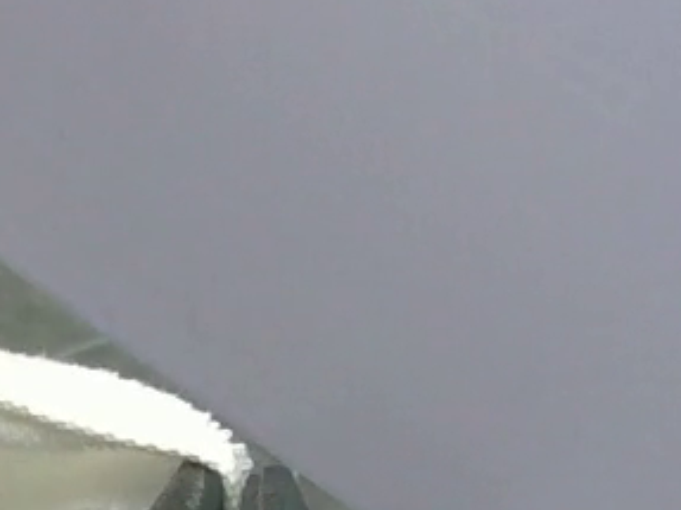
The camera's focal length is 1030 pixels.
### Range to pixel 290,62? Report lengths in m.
Roughly 0.56 metres

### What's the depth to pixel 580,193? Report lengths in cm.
Roughly 54 centimetres

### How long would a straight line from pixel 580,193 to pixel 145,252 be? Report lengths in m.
Roughly 0.26 metres

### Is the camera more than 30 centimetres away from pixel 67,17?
Yes

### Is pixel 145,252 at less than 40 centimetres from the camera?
No

